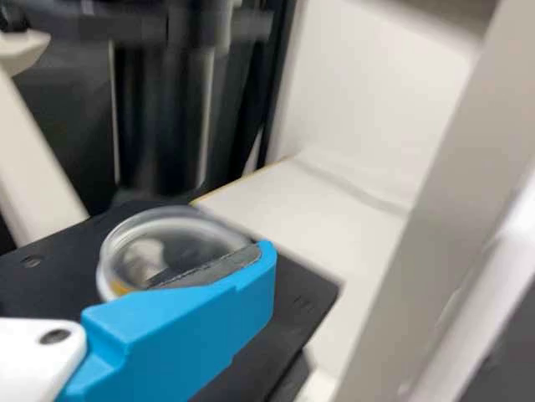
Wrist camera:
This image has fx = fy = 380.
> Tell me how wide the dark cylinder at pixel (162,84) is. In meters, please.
0.042 m
